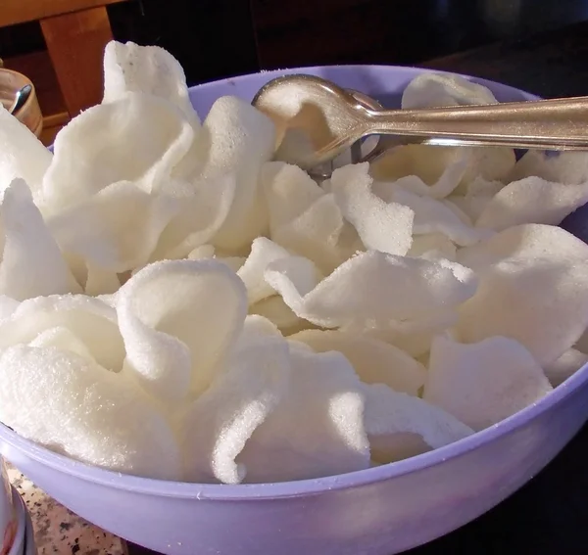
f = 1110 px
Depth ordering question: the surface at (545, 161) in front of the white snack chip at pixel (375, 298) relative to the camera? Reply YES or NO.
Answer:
NO
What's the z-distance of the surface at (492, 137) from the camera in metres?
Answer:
Approximately 0.443 m.
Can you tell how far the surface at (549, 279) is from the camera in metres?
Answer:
Looks like 0.426 m.
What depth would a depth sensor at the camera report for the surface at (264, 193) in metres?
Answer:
I'd estimate 0.475 m.
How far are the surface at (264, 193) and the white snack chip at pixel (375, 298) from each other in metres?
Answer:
The distance is about 0.089 m.
